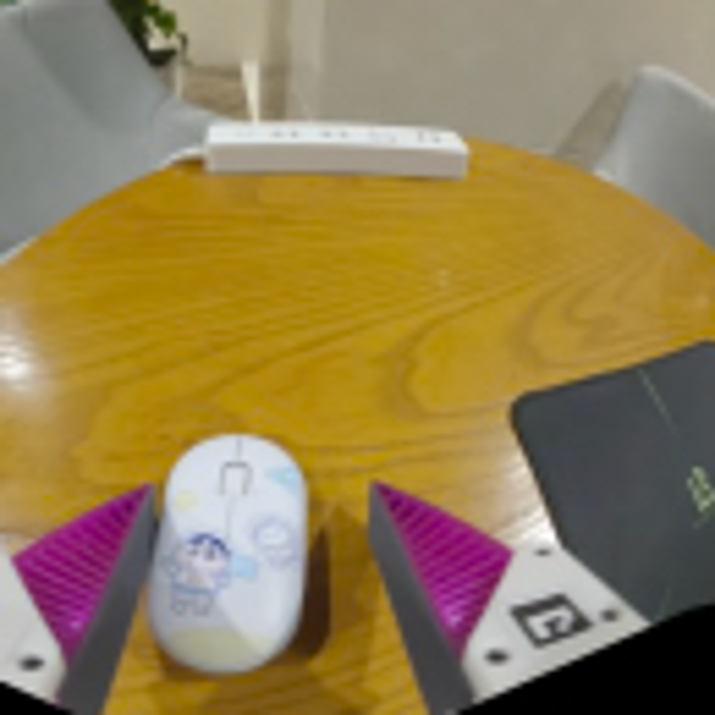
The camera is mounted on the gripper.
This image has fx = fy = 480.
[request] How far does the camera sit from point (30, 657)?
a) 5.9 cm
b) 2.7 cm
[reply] a
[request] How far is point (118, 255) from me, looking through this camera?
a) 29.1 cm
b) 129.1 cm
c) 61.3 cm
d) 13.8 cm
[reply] a
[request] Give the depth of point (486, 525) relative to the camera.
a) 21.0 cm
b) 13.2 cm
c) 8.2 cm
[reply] a
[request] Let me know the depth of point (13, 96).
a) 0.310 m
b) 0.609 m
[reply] b
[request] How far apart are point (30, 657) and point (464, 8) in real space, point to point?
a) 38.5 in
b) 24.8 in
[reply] a
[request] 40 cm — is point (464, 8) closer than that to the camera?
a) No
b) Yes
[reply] a
